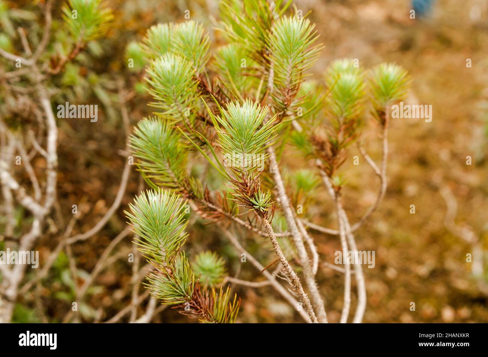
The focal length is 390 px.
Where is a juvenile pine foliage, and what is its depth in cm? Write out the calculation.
Pixel: (174, 262)
Edge pixels: (139, 196), (213, 321)
Apparent span = sqrt((213 - 139)**2 + (321 - 196)**2) = 145 px
Actual span ~ 12.0 cm
Depth = focal length * actual span / apparent span = 390 * 12.0 / 145 = 32.3 cm
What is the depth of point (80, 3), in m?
0.444
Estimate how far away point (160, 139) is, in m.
0.358
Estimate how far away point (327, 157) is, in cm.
42.8
